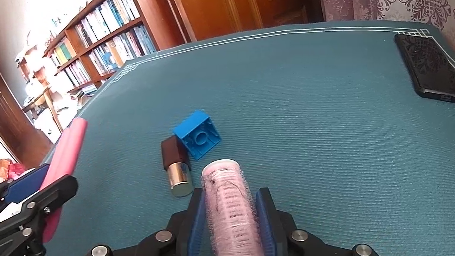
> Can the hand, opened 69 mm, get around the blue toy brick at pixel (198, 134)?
yes
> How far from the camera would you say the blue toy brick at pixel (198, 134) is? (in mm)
Somewhere near 183 mm.
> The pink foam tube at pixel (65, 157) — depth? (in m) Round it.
It's roughly 0.14 m from the lens.
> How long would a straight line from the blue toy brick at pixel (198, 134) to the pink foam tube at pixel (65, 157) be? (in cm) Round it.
I get 12 cm.
